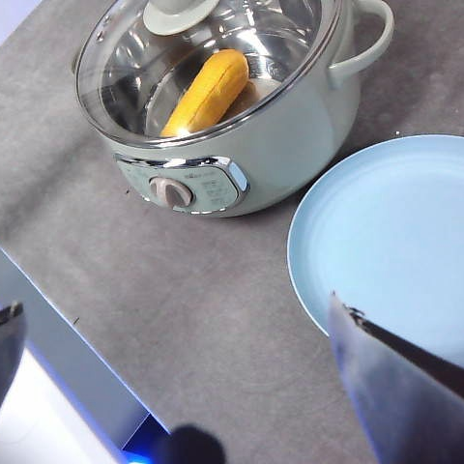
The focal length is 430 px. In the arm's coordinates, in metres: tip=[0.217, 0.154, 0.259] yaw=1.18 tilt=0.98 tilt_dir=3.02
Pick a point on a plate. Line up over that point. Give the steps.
Plate: pixel (406, 243)
Spot straight below the gripper: (296, 431)
Gap right in the picture ~ 0.108 m
Gap up in the picture ~ 0.134 m
Picture right, in the arm's axes = (cos(yaw), sin(yaw)) = (cos(1.18), sin(1.18)) = (0.381, 0.925)
Picture up, in the arm's axes = (-sin(yaw), cos(yaw)) = (-0.925, 0.381)
Move = gap right * picture right + gap up * picture up = 0.108 * (0.381, 0.925) + 0.134 * (-0.925, 0.381) = (-0.083, 0.151) m
New position = tip + move = (0.217, 0.154) + (-0.083, 0.151) = (0.134, 0.305) m
Length of the move = sqrt((-0.083)**2 + 0.151**2) = 0.172 m
Already lined up (within 0.02 m)? 0.172 >= 0.02, so no
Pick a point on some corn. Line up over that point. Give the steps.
Corn: pixel (205, 92)
Spot straight below the gripper: (296, 431)
Gap right in the picture ~ -0.034 m
Gap up in the picture ~ 0.278 m
Picture right, in the arm's axes = (cos(yaw), sin(yaw)) = (cos(1.18), sin(1.18)) = (0.381, 0.925)
Picture up, in the arm's axes = (-sin(yaw), cos(yaw)) = (-0.925, 0.381)
Move = gap right * picture right + gap up * picture up = -0.034 * (0.381, 0.925) + 0.278 * (-0.925, 0.381) = (-0.270, 0.074) m
New position = tip + move = (0.217, 0.154) + (-0.270, 0.074) = (-0.053, 0.228) m
Length of the move = sqrt((-0.270)**2 + 0.074**2) = 0.280 m
Already lined up (within 0.02 m)? 0.280 >= 0.02, so no
